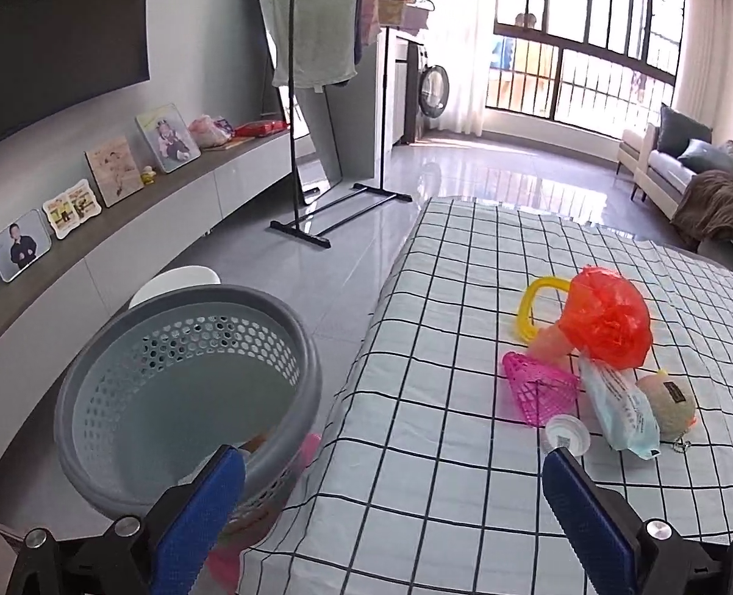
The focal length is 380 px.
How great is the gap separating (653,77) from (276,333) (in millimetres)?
4014

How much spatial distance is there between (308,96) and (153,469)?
181.0 centimetres

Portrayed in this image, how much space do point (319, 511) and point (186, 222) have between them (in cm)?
103.3

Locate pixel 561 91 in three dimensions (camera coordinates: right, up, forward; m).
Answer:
(1.776, 2.034, 2.820)

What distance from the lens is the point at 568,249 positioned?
0.503 meters

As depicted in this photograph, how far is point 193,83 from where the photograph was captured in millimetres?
1197

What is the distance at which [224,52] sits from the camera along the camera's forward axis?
4.218 feet

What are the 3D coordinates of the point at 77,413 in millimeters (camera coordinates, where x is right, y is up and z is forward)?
(-282, -99, 267)

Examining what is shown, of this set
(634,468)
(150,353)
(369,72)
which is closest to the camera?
(634,468)

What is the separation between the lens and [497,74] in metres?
2.966

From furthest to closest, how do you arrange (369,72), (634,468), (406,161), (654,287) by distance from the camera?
1. (406,161)
2. (369,72)
3. (654,287)
4. (634,468)

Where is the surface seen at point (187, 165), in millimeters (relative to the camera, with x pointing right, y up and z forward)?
(-610, 463, 1119)

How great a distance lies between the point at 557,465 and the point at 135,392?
439mm

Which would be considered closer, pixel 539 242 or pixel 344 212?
pixel 539 242

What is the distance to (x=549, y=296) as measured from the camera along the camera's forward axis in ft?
1.334

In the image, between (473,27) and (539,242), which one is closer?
(539,242)

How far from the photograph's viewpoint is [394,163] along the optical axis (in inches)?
93.51

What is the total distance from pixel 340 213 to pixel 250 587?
1.569 metres

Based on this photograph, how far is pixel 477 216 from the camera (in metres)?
0.580

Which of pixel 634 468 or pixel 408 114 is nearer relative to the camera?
pixel 634 468

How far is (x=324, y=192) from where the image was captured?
1888 mm

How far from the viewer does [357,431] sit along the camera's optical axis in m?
0.266

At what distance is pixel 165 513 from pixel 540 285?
0.347 m
